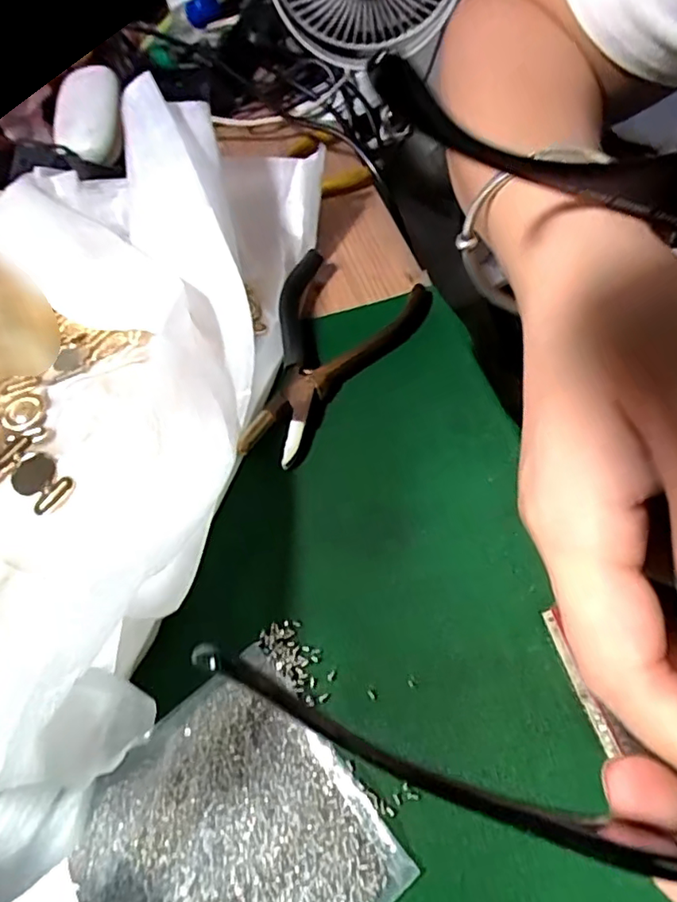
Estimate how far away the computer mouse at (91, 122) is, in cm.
47.2
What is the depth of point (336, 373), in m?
0.30
